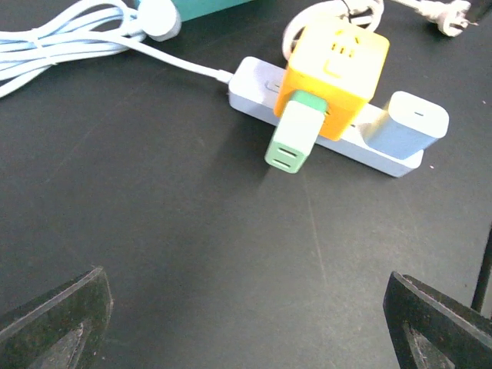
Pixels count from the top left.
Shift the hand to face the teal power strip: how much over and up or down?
Left: 5.8 cm and up: 10.1 cm
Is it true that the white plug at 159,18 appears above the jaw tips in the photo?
Yes
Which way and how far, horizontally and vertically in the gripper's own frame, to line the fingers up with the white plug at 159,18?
Left: 8.3 cm and up: 9.1 cm
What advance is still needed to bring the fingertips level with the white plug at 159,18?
23.5 cm
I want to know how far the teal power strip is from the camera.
31.2 cm
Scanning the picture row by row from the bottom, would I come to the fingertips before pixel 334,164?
Yes
